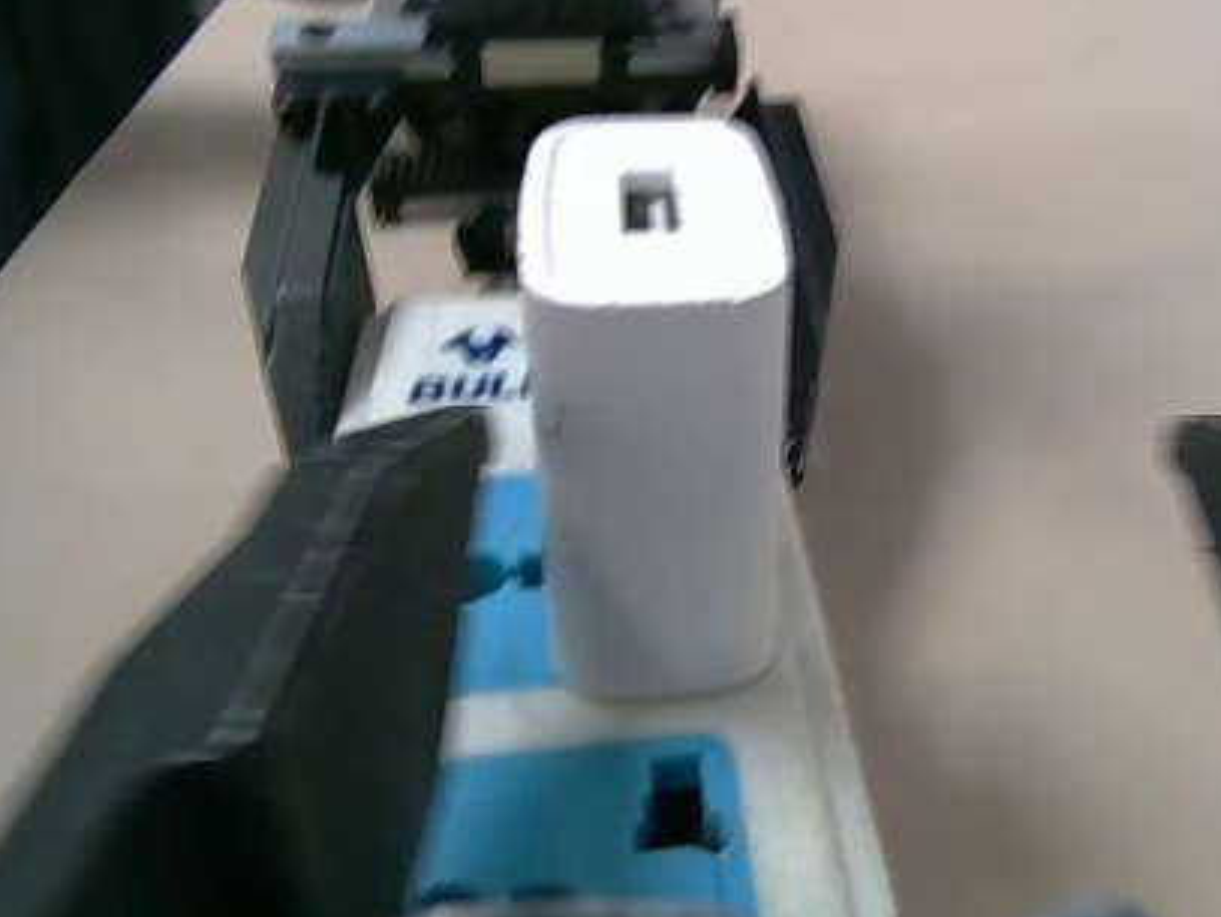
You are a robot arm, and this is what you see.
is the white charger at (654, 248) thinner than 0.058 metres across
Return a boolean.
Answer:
true
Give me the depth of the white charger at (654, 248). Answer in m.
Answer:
0.116 metres
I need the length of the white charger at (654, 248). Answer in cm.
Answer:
6.4 centimetres
